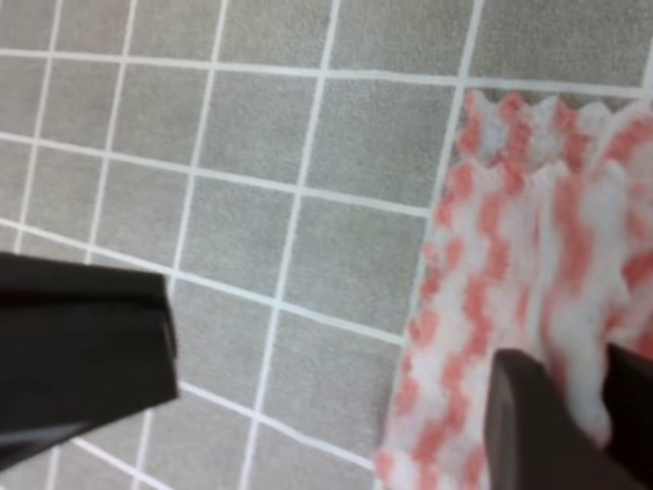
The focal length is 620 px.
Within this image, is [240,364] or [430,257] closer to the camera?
[430,257]

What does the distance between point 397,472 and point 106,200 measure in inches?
6.29

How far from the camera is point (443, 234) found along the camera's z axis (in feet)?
0.589

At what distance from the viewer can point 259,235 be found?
0.216 metres

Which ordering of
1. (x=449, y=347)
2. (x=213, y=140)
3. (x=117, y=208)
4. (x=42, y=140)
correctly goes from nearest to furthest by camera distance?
1. (x=449, y=347)
2. (x=213, y=140)
3. (x=117, y=208)
4. (x=42, y=140)

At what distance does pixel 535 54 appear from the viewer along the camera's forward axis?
0.169 metres

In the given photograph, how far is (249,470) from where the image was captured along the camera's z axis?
214 mm

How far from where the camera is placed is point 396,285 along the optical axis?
0.188 metres

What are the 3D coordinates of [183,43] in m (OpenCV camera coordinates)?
(-0.051, -0.084, 0.238)

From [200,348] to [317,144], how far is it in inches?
3.37

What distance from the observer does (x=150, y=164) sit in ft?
0.804

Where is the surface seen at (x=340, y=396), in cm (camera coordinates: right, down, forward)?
(0.8, 4.2, 19.7)

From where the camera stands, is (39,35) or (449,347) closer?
(449,347)

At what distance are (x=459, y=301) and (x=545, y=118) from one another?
54mm

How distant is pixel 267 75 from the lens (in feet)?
0.711

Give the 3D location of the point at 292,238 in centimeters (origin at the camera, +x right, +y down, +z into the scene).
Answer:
(-0.8, -0.8, 20.9)

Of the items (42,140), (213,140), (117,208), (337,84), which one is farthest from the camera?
(42,140)

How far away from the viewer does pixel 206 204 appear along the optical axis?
229 millimetres

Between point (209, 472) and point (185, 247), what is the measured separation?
0.082 m

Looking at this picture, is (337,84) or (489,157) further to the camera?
(337,84)

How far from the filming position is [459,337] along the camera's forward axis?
0.172 meters

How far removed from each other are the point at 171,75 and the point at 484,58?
122 millimetres
